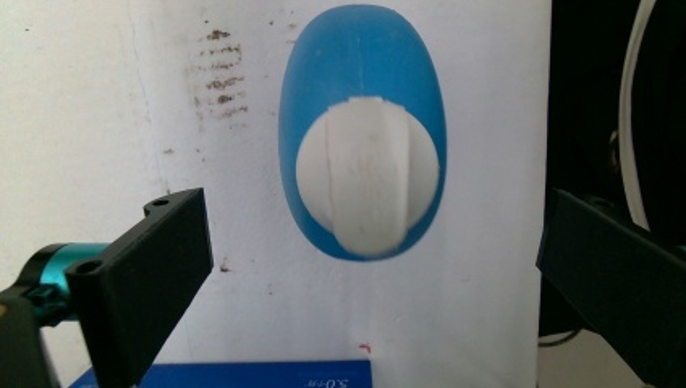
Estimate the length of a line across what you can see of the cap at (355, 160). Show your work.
Real span: about 3.6 cm
Endpoints: (316, 120), (416, 221)
Span in pixels = sqrt((416 - 316)^2 + (221 - 120)^2) = 142 px
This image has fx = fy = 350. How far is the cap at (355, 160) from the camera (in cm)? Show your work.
Depth = focal length * real span / span in pixels = 350 * 3.6 / 142 = 8.9 cm
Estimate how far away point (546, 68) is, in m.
0.252
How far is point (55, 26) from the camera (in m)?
0.251
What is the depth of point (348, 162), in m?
0.084
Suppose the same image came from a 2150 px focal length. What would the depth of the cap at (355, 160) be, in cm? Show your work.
Depth = focal length * real span / span in pixels = 2150 * 3.6 / 142 = 54.5 cm
